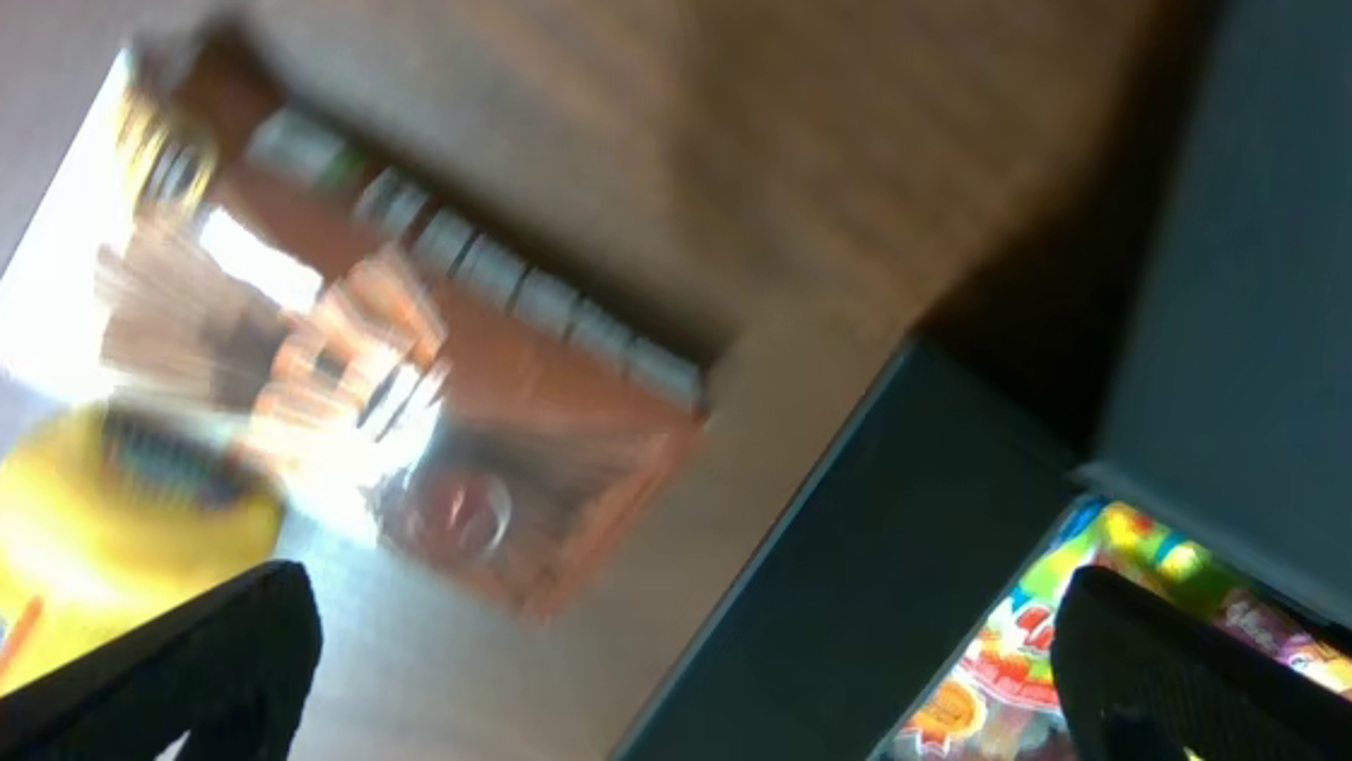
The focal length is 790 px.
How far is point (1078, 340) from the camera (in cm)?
22.7
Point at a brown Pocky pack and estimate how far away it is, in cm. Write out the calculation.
Pixel: (251, 290)
Edges: (58, 176), (654, 488)
Size in the image = sqrt((654 - 58)^2 + (488 - 176)^2) = 673 px
Actual size ≈ 14.3 cm
Depth = focal length * actual size / size in the image = 790 * 14.3 / 673 = 16.8 cm
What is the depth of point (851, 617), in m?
0.185
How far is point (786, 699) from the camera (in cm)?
18.9
